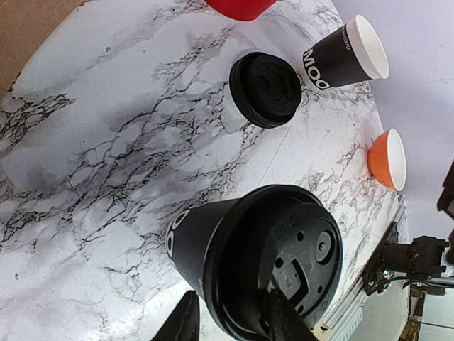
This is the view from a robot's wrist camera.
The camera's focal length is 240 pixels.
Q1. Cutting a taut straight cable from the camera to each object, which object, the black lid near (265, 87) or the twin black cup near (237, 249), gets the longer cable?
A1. The black lid

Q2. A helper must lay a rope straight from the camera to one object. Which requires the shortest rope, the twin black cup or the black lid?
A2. The twin black cup

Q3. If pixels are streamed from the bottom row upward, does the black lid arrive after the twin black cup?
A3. Yes

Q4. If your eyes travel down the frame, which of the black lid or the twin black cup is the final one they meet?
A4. The twin black cup

